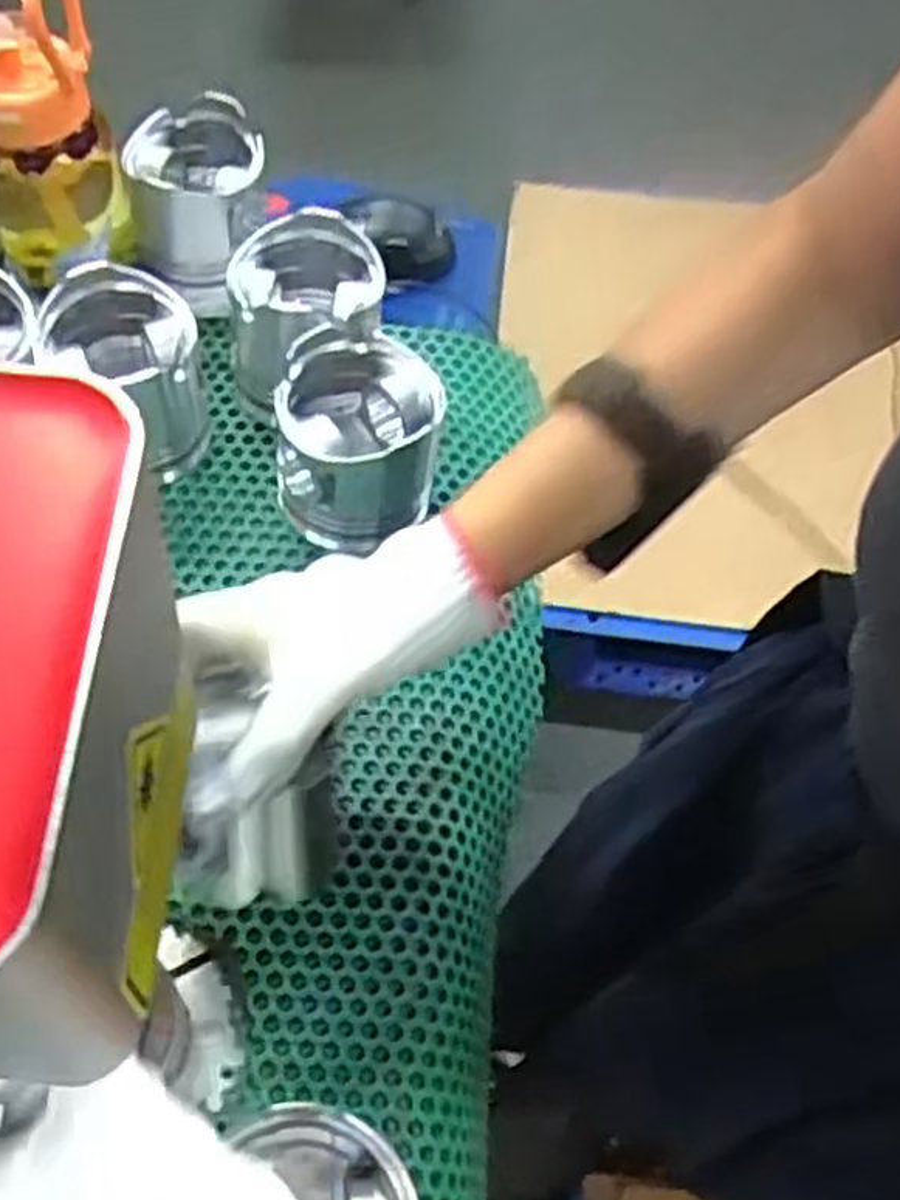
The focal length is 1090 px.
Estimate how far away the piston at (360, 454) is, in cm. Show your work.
Edges: (334, 327), (334, 553)
Physical span ≈ 13.0 cm
Span in pixels = 553 − 327 = 226 px
Distance from the camera = focal length × physical span ÷ span in pixels = 1090 × 13.0 ÷ 226 = 62.7 cm
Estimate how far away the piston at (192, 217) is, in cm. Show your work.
Edges: (184, 109), (223, 314)
Physical span ≈ 14.4 cm
Span in pixels = √((223 − 184)² + (314 − 109)²) = 209 px
Distance from the camera = focal length × physical span ÷ span in pixels = 1090 × 14.4 ÷ 209 = 75.1 cm
